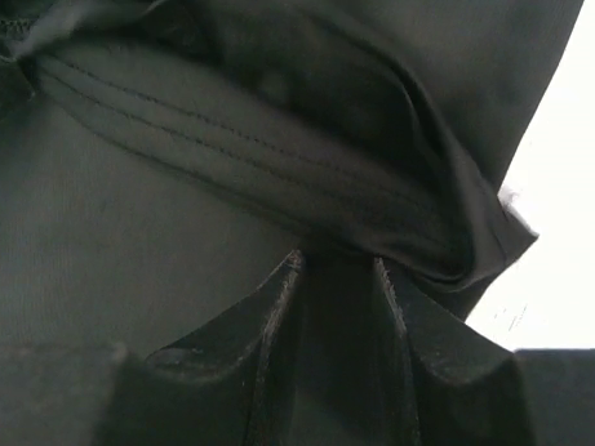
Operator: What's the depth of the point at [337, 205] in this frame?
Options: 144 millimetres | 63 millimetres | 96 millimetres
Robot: 144 millimetres
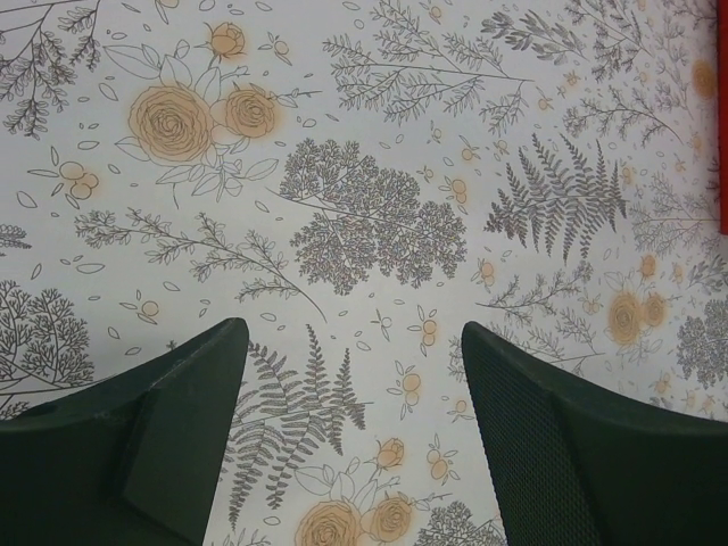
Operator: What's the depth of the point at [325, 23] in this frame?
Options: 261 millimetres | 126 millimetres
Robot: 261 millimetres
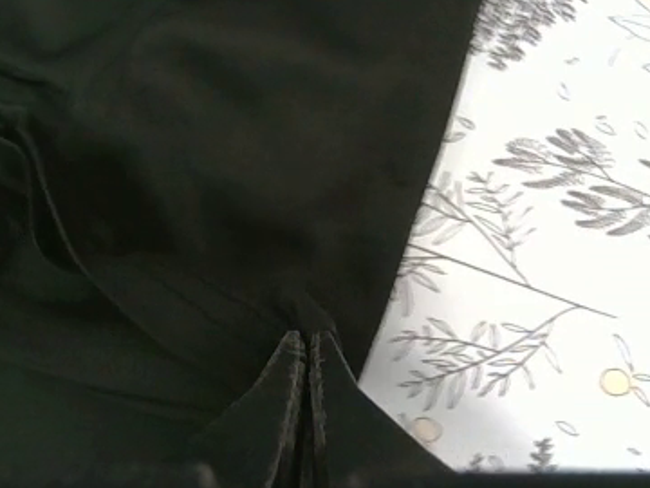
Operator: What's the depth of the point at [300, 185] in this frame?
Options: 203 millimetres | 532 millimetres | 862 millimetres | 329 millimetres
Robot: 203 millimetres
